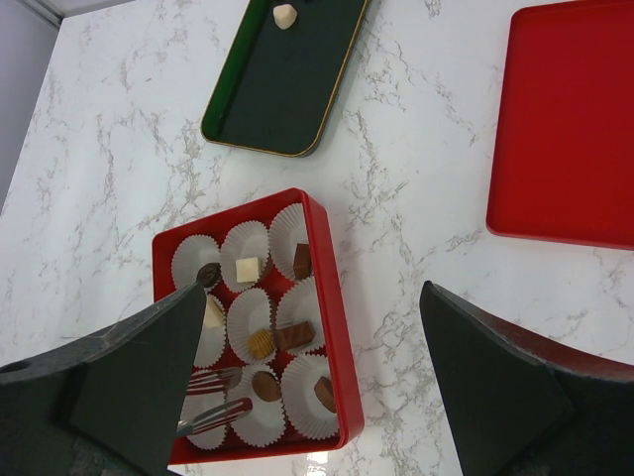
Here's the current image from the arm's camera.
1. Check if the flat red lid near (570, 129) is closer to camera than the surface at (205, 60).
yes
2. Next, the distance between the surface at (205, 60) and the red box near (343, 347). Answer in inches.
18.6
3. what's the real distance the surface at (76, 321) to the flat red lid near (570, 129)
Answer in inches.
26.1
